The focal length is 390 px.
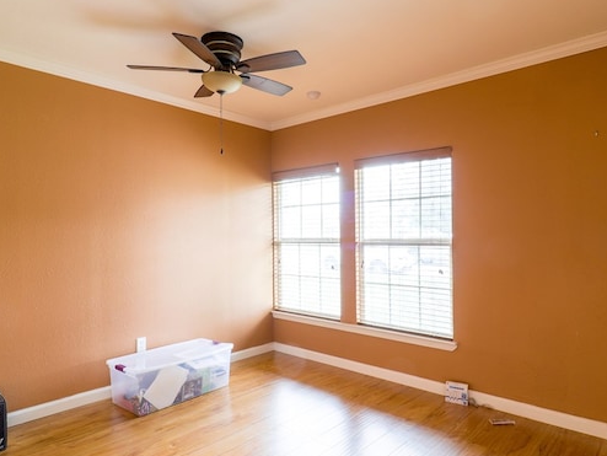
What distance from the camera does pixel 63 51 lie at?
2852 mm

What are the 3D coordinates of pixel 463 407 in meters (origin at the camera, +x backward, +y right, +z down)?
(-3.17, 1.29, 1.45)

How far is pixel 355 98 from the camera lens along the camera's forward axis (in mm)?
3967

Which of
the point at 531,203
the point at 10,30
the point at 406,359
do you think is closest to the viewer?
the point at 10,30

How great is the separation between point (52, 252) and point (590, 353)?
4017 mm

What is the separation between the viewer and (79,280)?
314 cm

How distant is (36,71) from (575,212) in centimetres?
409

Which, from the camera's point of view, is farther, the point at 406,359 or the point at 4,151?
the point at 406,359

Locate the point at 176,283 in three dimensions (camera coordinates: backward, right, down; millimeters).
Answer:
(-3796, -1250, 546)

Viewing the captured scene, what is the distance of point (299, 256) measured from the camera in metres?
4.57

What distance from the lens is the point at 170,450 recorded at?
2507 mm

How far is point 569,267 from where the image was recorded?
2.88 m

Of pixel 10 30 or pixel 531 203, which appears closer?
pixel 10 30

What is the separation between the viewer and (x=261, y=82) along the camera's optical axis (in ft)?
9.18

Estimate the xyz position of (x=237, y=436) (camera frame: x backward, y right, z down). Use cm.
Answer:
(-269, -46, 146)

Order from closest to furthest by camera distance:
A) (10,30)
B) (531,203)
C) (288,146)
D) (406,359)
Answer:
(10,30) < (531,203) < (406,359) < (288,146)

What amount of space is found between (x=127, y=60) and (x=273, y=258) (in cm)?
261

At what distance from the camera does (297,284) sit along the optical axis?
460 cm

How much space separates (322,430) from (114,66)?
3.21 meters

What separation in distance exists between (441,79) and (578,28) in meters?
0.99

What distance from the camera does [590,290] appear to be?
2.79 meters

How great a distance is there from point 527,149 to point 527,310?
1220mm

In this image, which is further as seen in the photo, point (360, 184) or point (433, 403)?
point (360, 184)
